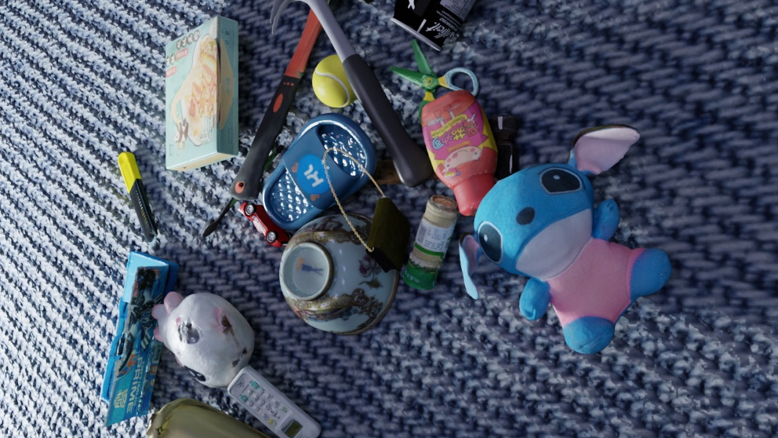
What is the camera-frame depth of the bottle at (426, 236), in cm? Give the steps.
Edge pixels: (448, 196), (414, 288)
True size across the line of sight ≈ 11.3 cm
Size in pixels = √((448 − 414)² + (288 − 196)²) = 98 px
Focal length ≈ 720 px
Depth = focal length × true size / size in pixels = 720 × 11.3 / 98 = 83.0 cm
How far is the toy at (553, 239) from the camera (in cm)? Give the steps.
Edge pixels: (586, 129), (585, 354)
True size across the line of sight ≈ 22.7 cm
Size in pixels = √((586 − 585)² + (354 − 129)²) = 225 px
Depth = focal length × true size / size in pixels = 720 × 22.7 / 225 = 72.6 cm
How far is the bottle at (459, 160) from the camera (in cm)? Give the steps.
Edge pixels: (432, 100), (473, 215)
True size across the line of sight ≈ 13.5 cm
Size in pixels = √((473 − 432)² + (215 − 100)²) = 122 px
Depth = focal length × true size / size in pixels = 720 × 13.5 / 122 = 79.7 cm
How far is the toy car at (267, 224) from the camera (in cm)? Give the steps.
Edge pixels: (244, 201), (284, 245)
True size across the line of sight ≈ 8.2 cm
Size in pixels = √((284 − 244)² + (245 − 201)²) = 59 px
Depth = focal length × true size / size in pixels = 720 × 8.2 / 59 = 100.1 cm
